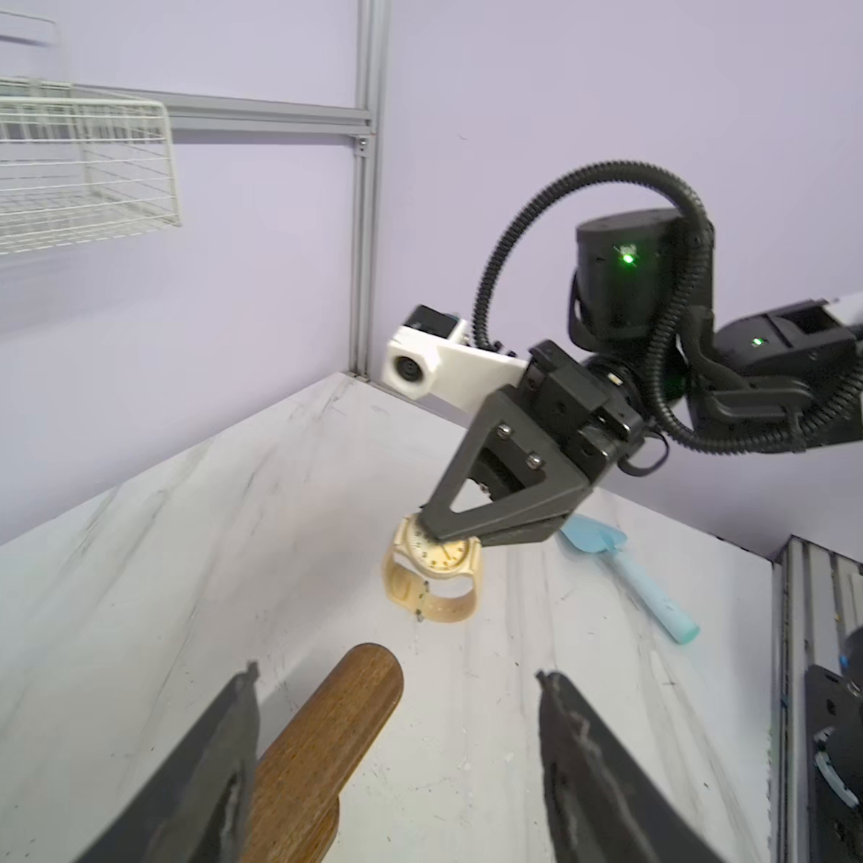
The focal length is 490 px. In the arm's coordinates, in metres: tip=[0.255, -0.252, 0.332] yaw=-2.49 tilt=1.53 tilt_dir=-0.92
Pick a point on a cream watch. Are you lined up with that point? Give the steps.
Cream watch: at (431, 570)
Going straight down, the gripper lands: below the picture
Offset right in the picture ≈ 0.017 m
Offset up in the picture ≈ 0.104 m
Picture right, in the arm's axes = (cos(yaw), sin(yaw)) = (cos(-2.49), sin(-2.49)) = (-0.795, -0.606)
Picture up, in the arm's axes = (-sin(yaw), cos(yaw)) = (0.606, -0.795)
Move = offset right × picture right + offset up × picture up = 0.017 × (-0.795, -0.606) + 0.104 × (0.606, -0.795) = (0.050, -0.093) m
New position = tip + move = (0.255, -0.252) + (0.050, -0.093) = (0.305, -0.345) m
Distance to move = √(0.050² + (-0.093)²) = 0.106 m
Lined up (within 0.02 m)? 0.106 ≥ 0.02, so no
